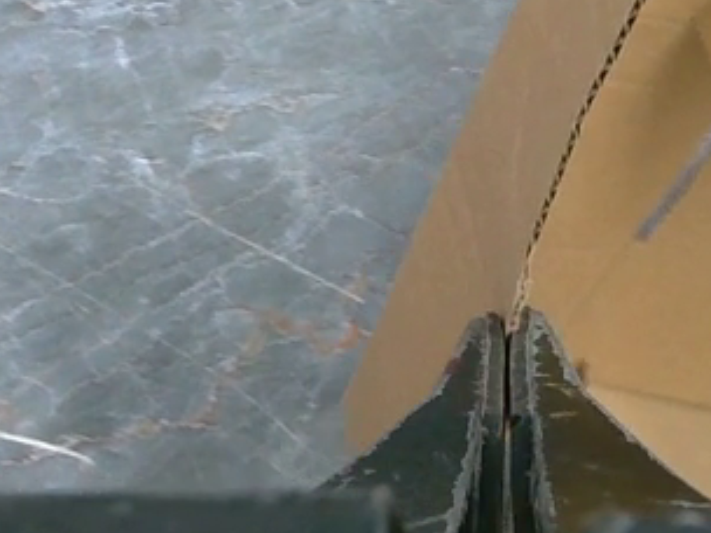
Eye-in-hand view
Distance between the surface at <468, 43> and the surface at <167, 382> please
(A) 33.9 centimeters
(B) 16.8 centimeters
(B) 16.8 centimeters
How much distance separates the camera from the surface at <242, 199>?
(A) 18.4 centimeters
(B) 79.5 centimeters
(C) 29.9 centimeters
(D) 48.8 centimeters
(C) 29.9 centimeters
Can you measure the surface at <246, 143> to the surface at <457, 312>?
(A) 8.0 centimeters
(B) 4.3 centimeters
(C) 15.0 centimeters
(C) 15.0 centimeters
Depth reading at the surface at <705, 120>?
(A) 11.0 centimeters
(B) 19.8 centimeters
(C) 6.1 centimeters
(B) 19.8 centimeters
